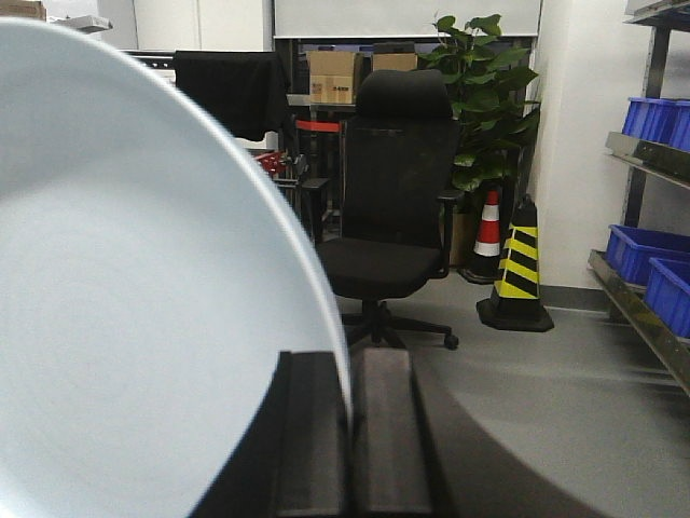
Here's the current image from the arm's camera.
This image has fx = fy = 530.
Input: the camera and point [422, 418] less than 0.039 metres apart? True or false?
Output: false
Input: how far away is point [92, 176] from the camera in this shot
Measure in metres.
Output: 0.161 metres, roughly.
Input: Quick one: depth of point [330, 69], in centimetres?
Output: Roughly 325.7 centimetres from the viewpoint.
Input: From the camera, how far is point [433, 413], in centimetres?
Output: Somewhere near 8.8 centimetres.
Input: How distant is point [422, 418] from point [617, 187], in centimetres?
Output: Somewhere around 272.7 centimetres.
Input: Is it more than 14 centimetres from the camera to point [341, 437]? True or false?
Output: false
